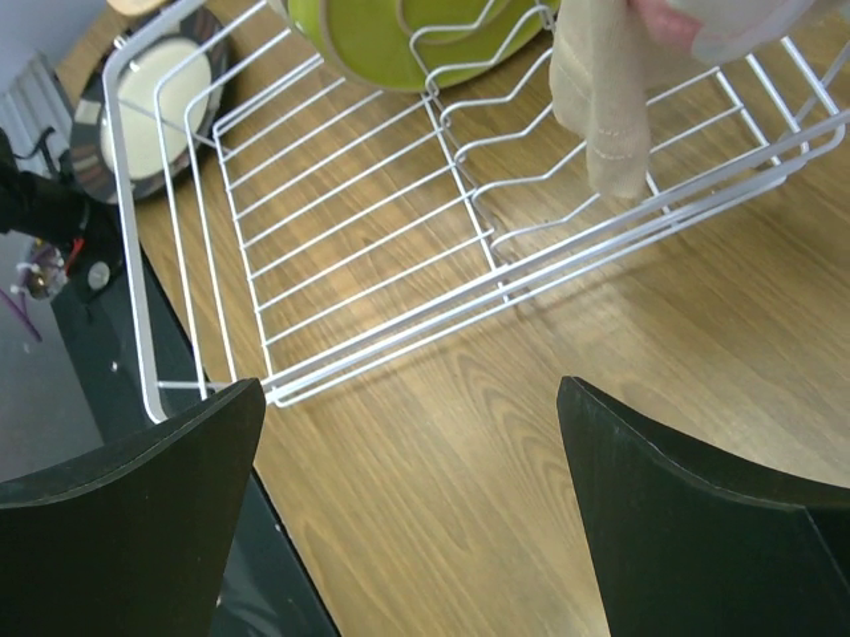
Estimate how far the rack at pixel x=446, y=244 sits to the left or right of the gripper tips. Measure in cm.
right 2.1
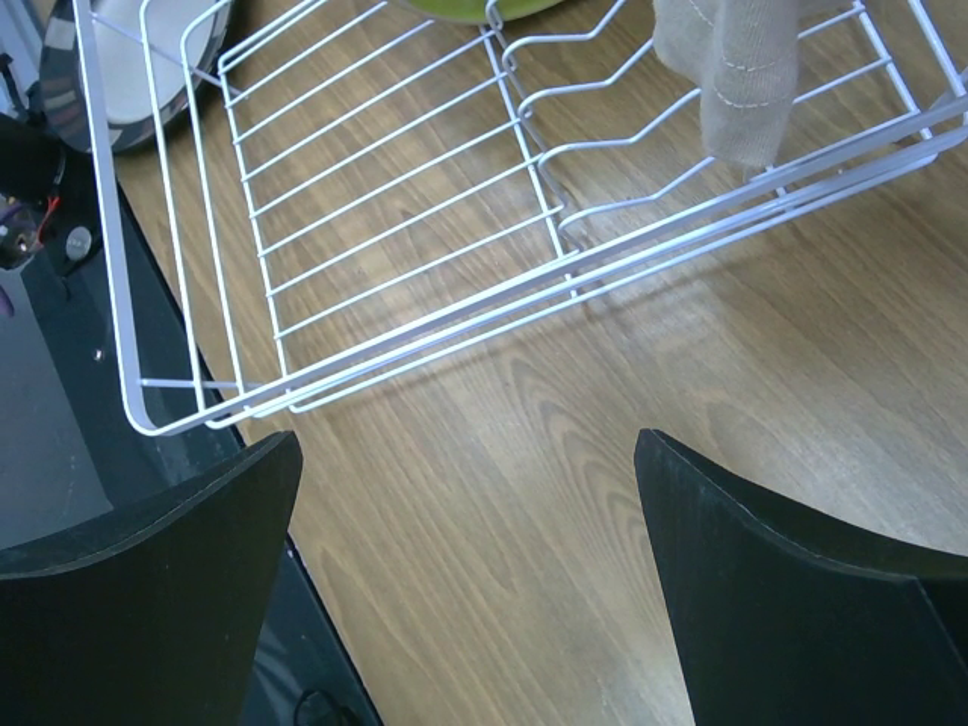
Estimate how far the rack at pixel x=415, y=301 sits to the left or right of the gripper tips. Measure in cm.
left 3.7
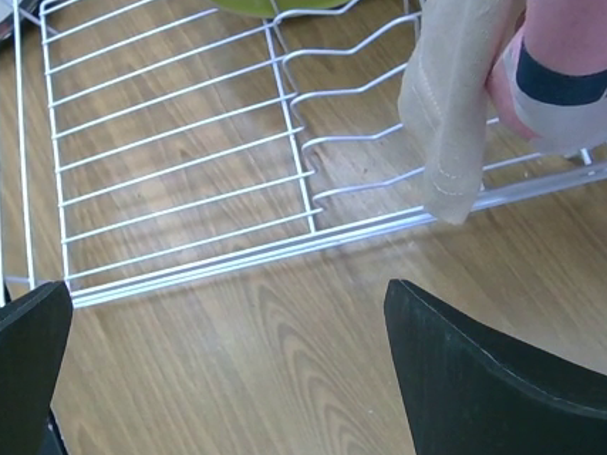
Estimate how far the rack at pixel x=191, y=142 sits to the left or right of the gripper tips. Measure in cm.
left 3.5
